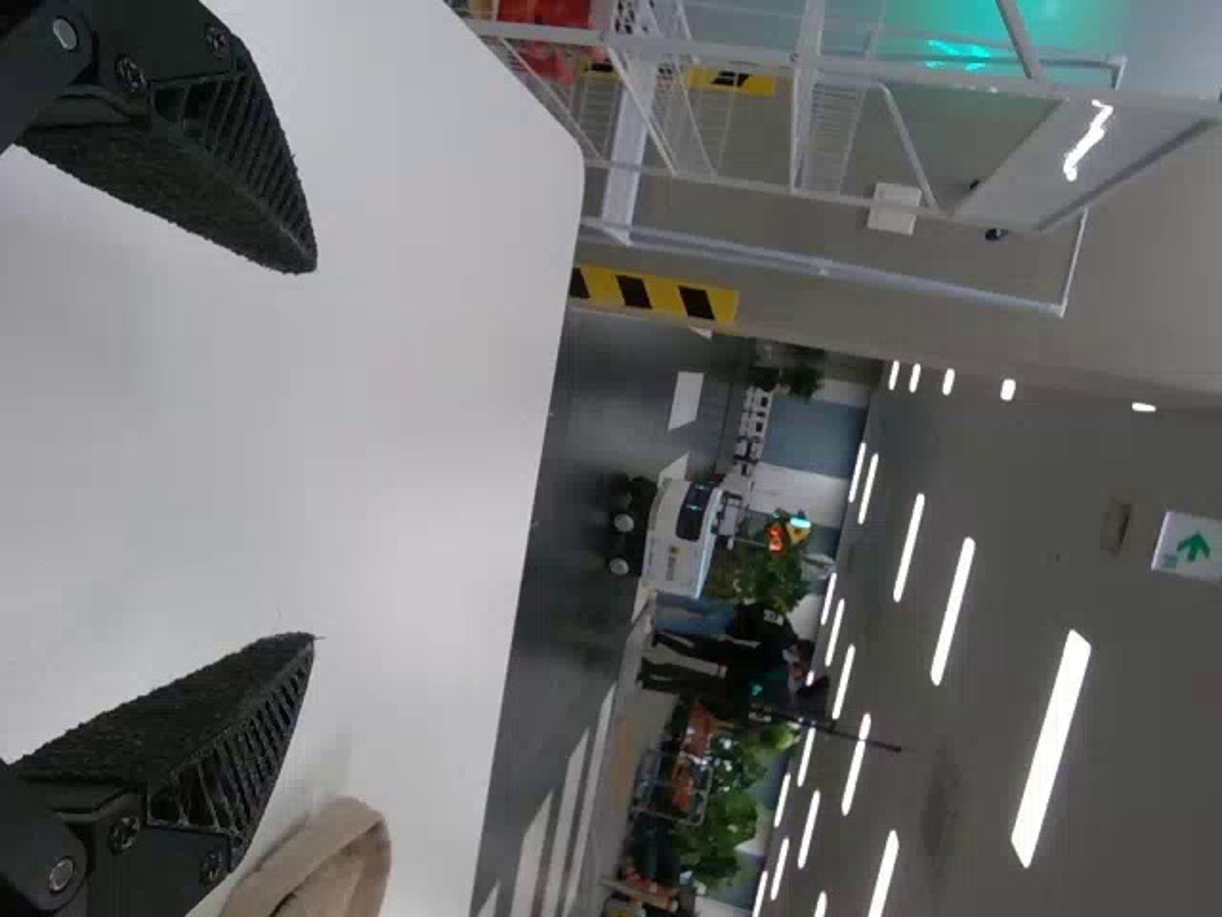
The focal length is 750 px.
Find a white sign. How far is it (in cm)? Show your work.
Pixel: (1188, 547)
Edges: (1185, 575), (1197, 517)
Span in the image = √((1197 - 1185)² + (575 - 517)²) = 59 px
True span ≈ 21.8 cm
Depth = focal length · true span / span in the image = 750 · 21.8 / 59 = 277.1 cm
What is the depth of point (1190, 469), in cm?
314.1
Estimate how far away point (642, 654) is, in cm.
743.2
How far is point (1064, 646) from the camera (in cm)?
389.4
